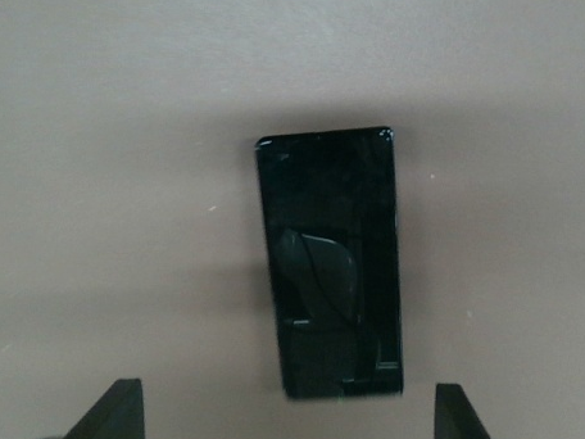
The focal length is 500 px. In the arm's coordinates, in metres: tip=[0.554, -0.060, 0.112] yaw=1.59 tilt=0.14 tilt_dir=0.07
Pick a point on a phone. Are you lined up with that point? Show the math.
Phone: at (330, 284)
Going straight down, the gripper lands at: (302, 270)
Offset right in the image ~ 0.015 m
Offset up in the image ~ -0.008 m
Image right, in the arm's axes = (cos(yaw), sin(yaw)) = (cos(1.59), sin(1.59)) = (-0.019, 1.000)
Image up, in the arm's axes = (-sin(yaw), cos(yaw)) = (-1.000, -0.019)
Move = offset right * image right + offset up * image up = 0.015 * (-0.019, 1.000) + (-0.008) * (-1.000, -0.019) = (0.008, 0.015) m
Goal = tip + move = (0.554, -0.060) + (0.008, 0.015) = (0.562, -0.045) m
Length of the move = sqrt(0.008**2 + 0.015**2) = 0.017 m
Lined up (within 0.02 m)? 0.017 < 0.02, so yes
